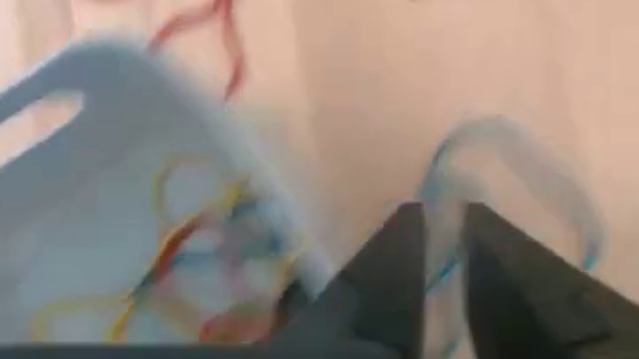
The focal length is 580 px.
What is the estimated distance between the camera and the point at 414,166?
213 mm

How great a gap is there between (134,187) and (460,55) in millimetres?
139

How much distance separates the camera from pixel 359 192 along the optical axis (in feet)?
0.716

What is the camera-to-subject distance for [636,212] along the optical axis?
193mm

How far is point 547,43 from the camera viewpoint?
20.0 cm

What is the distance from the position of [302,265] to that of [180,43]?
0.102m

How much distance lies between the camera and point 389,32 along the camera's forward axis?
0.215 metres

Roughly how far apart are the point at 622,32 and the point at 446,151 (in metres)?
0.076

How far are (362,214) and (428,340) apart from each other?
52 mm

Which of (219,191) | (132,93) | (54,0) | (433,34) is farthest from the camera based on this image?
(54,0)

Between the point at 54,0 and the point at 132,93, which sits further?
the point at 54,0

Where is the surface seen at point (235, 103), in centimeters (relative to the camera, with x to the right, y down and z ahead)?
(-3.2, -3.0, 23.1)

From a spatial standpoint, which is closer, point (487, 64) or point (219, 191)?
point (487, 64)

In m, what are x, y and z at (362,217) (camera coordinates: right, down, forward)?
(0.017, 0.014, 0.218)

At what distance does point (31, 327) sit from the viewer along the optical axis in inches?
9.84

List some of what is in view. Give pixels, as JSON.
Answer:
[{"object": "pale blue band", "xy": [506, 182]}]

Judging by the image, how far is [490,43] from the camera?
0.205 m

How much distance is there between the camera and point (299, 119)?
0.224 m
